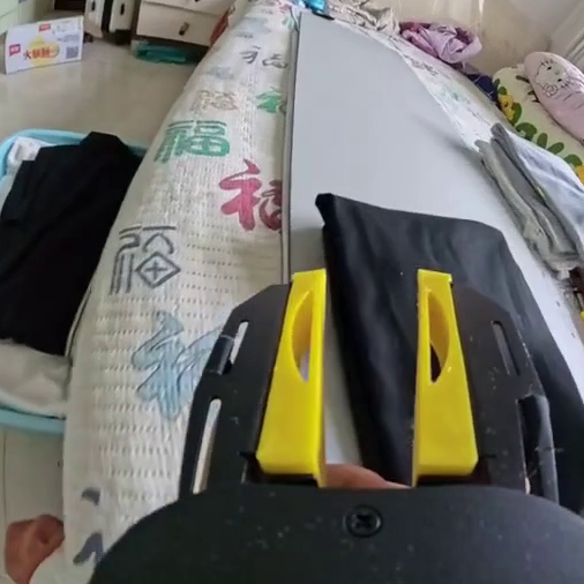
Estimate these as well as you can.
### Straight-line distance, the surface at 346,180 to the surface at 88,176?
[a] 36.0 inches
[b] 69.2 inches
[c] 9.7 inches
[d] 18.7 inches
d

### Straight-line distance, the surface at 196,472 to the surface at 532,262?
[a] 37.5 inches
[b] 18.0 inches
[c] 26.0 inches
c

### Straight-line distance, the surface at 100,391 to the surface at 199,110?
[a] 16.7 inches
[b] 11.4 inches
a

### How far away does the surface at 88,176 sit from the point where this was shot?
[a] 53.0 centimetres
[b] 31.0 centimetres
a

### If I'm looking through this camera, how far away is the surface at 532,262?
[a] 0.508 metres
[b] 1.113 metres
a

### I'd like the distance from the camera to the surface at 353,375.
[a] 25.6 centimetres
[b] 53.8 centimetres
a

